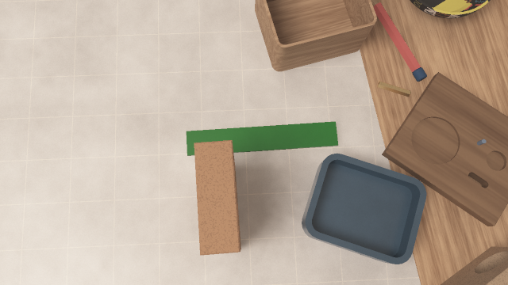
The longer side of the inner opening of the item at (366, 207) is 8.4 cm.
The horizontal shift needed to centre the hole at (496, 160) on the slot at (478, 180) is 2.6 cm.
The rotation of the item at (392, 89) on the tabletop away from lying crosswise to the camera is 19°.
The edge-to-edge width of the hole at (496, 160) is 1.9 cm.
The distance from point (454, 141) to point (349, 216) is 12.2 cm.
